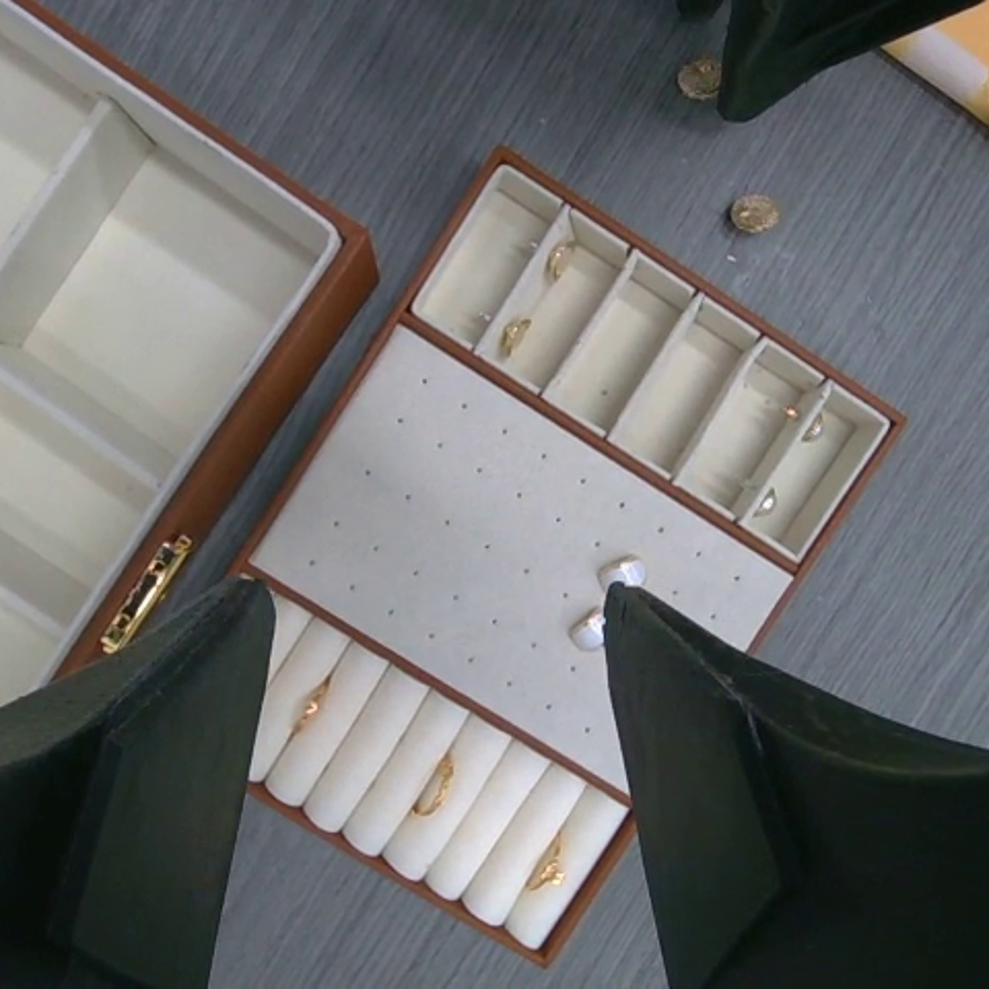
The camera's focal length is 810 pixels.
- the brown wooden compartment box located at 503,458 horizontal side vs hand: right
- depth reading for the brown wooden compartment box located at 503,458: 25.0 centimetres
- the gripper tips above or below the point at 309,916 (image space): above
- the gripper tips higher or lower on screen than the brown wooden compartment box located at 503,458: lower
